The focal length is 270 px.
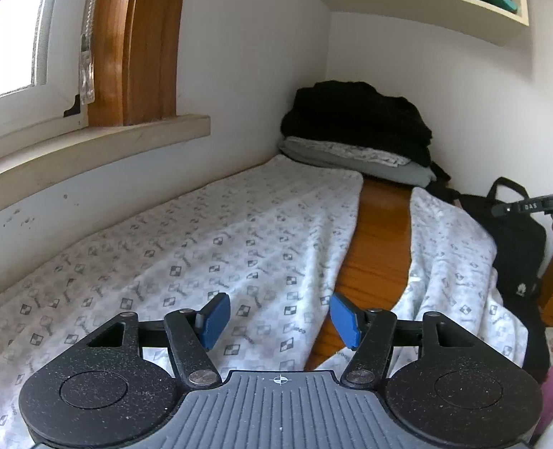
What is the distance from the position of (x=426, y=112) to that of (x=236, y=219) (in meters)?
0.658

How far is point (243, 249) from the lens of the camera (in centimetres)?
24.6

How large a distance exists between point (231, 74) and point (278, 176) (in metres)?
0.192

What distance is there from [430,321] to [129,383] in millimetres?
98

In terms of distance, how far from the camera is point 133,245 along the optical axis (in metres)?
0.233

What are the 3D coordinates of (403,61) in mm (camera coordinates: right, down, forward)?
(359, -467, 602)

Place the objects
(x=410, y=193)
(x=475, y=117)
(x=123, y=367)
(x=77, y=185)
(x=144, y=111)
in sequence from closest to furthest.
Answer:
(x=123, y=367) → (x=77, y=185) → (x=144, y=111) → (x=410, y=193) → (x=475, y=117)

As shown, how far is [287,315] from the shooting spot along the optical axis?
0.178 meters

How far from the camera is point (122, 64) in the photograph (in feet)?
0.716

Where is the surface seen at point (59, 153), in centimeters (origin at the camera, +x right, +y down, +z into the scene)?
(-18.4, -6.1, 16.7)

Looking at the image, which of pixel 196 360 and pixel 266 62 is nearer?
pixel 196 360

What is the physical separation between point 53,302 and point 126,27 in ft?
0.921

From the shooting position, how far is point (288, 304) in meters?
0.187

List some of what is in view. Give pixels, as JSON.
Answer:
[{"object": "wooden-framed window", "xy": [131, 53]}]

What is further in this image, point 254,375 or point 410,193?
point 410,193

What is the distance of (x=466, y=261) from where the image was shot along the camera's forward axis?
0.235 m

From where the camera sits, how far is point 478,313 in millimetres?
169

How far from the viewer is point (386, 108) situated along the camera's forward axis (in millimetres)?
491
